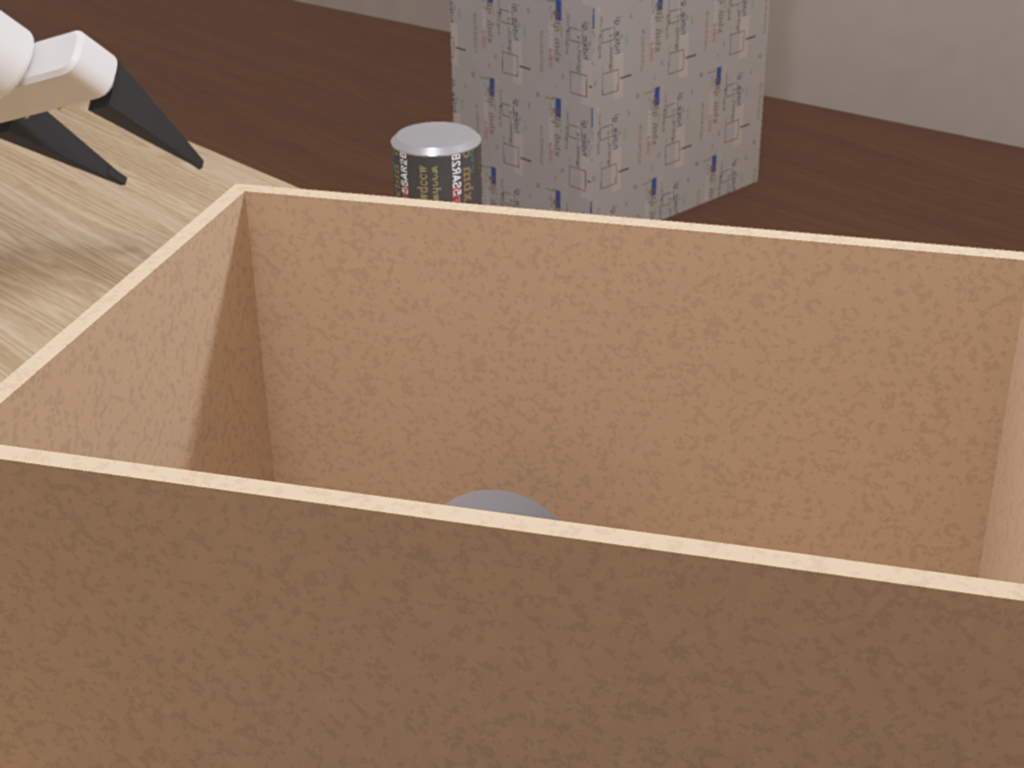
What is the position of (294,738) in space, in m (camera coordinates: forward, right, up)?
(0.536, -0.077, -0.126)

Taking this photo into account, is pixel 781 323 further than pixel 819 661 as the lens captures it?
Yes

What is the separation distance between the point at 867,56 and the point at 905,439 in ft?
9.945

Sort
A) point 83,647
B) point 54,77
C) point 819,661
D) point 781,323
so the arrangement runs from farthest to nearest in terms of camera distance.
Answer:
point 54,77
point 781,323
point 83,647
point 819,661

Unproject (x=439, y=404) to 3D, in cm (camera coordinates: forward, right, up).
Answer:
(75.7, -3.6, -1.0)

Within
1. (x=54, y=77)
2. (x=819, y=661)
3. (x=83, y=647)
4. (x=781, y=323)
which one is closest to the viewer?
(x=819, y=661)

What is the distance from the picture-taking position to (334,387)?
76.9 centimetres

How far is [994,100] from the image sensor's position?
340.0 centimetres

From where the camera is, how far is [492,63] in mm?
2939

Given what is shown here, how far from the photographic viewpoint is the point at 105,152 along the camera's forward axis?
1438mm

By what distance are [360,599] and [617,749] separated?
0.099m

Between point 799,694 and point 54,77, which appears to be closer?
point 799,694

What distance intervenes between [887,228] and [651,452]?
2383 mm

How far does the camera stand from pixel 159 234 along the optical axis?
1258 millimetres

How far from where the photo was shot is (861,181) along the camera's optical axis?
10.587ft

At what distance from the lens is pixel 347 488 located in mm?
797

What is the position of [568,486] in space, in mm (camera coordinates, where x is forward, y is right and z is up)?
(760, 29, -52)

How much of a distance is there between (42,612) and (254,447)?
0.244 m

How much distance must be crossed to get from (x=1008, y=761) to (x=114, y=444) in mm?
372

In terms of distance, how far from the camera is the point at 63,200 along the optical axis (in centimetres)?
132.9

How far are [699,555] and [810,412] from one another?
26.7 centimetres

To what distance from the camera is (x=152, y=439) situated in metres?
0.664

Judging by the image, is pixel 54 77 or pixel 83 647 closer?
pixel 83 647
